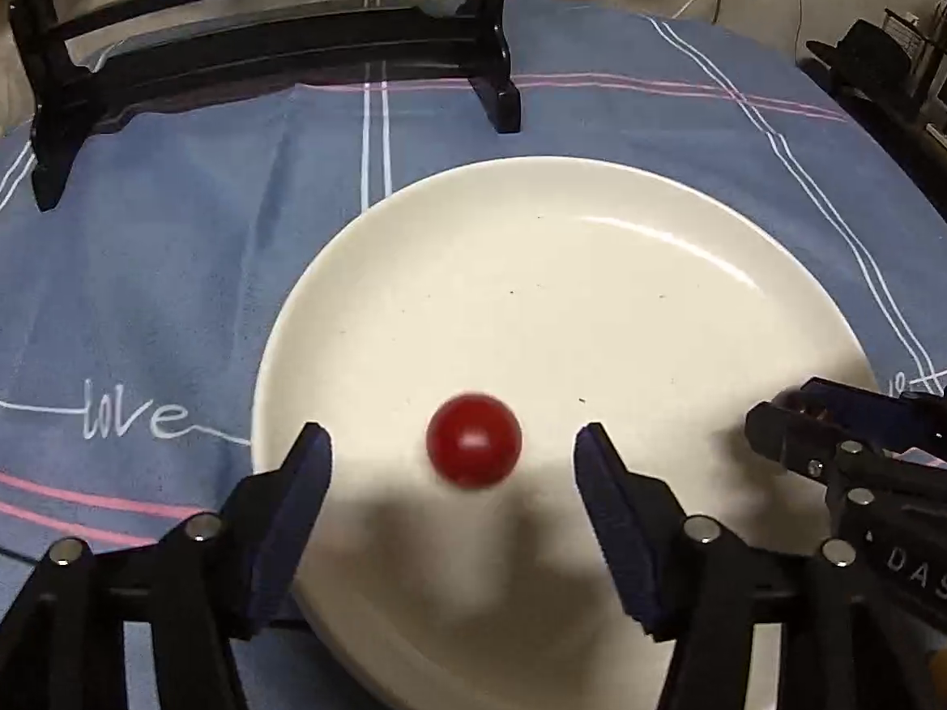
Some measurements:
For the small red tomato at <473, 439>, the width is 30 mm.
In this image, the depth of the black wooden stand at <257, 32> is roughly 298 mm.
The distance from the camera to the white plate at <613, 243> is 233 mm.
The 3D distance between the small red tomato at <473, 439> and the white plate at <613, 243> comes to 132 mm.
